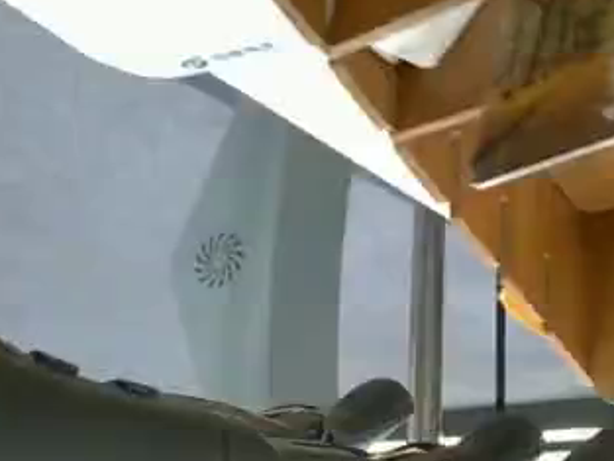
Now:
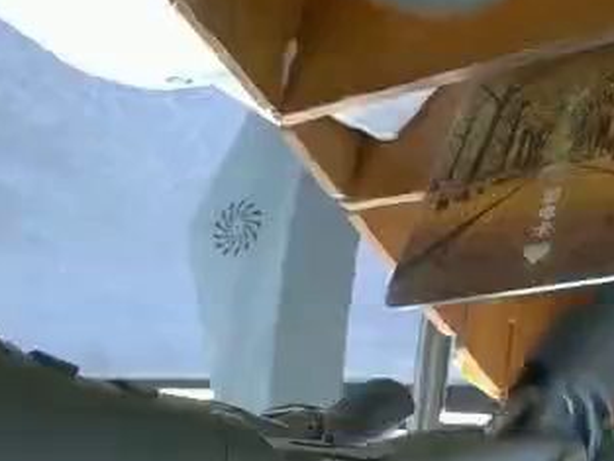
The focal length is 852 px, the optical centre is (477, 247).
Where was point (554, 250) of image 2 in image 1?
out of view
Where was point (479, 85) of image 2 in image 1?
out of view
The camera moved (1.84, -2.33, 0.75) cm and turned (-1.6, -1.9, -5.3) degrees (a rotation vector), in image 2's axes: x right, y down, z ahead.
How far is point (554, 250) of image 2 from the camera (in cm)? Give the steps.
In image 1: out of view, so can't triangulate
Depth ≈ 12.0 cm
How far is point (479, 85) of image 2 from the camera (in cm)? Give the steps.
In image 1: out of view, so can't triangulate
Depth ≈ 15.7 cm
